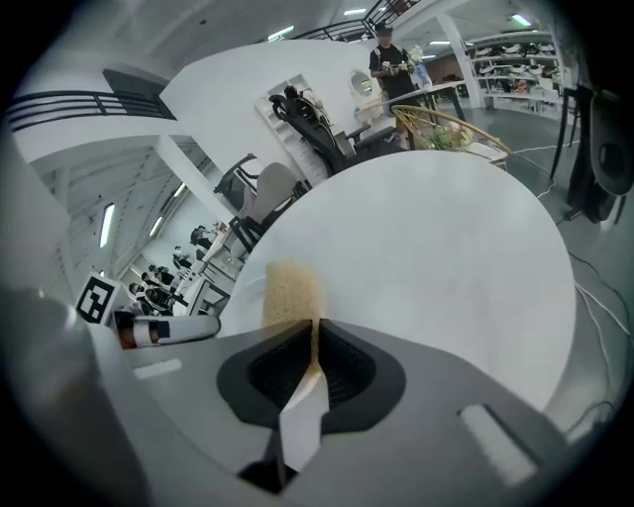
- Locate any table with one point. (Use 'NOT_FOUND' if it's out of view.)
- (x=446, y=249)
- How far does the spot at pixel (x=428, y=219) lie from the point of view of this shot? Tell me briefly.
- 15.8 cm, roughly.
